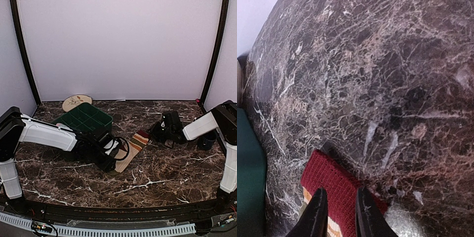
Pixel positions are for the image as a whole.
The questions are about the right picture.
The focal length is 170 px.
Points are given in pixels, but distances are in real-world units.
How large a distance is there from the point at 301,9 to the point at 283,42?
54mm

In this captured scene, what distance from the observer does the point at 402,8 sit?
8.8cm

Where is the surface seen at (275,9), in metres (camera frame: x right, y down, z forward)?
(-0.141, -0.201, 0.241)

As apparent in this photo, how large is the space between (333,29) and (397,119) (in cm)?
9.5

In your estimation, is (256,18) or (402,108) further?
(256,18)

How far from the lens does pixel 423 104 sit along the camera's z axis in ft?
0.28

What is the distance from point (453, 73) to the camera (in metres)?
0.07

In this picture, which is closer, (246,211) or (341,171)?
(341,171)

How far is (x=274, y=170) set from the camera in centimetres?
21.9

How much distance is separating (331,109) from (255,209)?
26.9cm

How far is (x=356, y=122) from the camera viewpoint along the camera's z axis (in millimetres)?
115

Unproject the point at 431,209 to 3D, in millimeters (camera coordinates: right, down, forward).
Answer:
(43, 49, 77)

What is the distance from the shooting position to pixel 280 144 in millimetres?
201

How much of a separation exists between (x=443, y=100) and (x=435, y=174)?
1.49 inches

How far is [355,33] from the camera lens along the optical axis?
11.5 cm

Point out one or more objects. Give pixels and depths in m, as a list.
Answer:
- dark red cuff (333,180): 0.115 m

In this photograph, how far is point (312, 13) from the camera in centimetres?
15.5

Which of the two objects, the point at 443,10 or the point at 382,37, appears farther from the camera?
the point at 382,37
